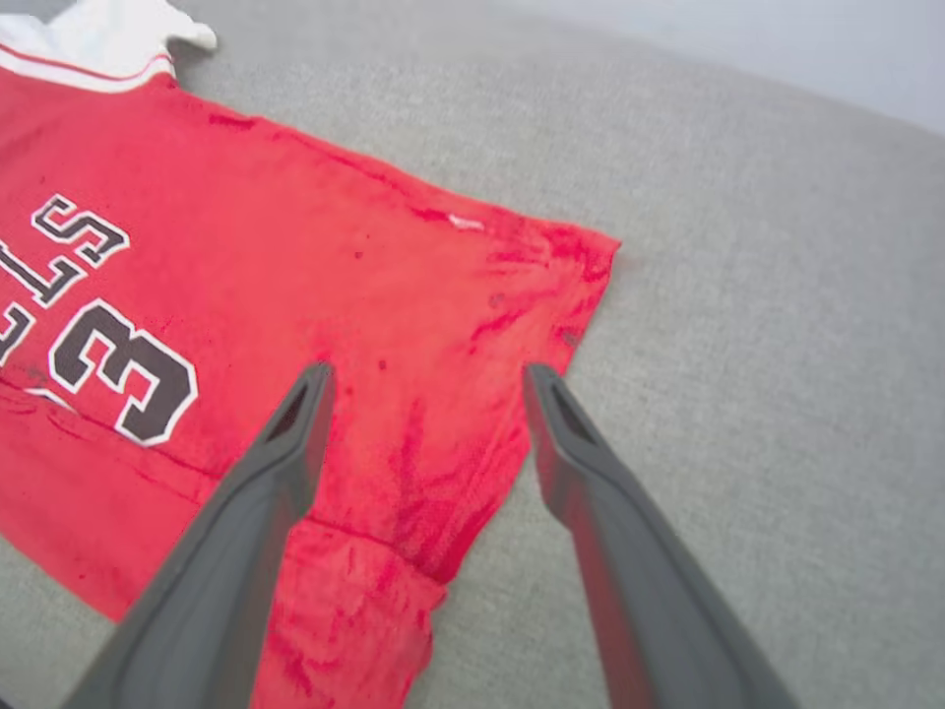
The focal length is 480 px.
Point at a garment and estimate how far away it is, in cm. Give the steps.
Position in the image: (211, 252)
Edges: (58, 579), (296, 131)
Apparent size = √((296 − 58)² + (579 − 131)²) = 507 px
True size ≈ 24.7 cm
Distance from the camera = focal length × true size ÷ apparent size = 480 × 24.7 ÷ 507 = 23.4 cm
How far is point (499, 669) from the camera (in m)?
0.180
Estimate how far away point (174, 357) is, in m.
0.225
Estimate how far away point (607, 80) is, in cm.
30.3
